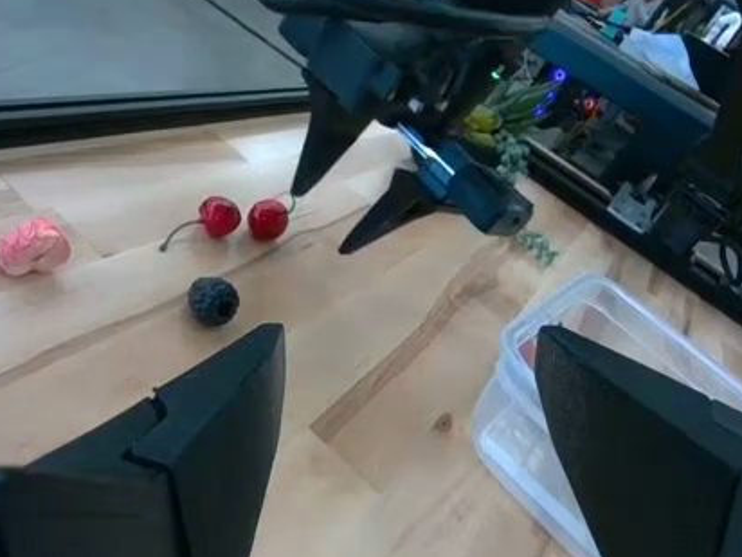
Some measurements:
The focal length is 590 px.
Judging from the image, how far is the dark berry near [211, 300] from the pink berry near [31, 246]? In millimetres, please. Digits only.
81
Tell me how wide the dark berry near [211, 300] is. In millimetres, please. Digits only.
24
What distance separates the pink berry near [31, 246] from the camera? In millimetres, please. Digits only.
254
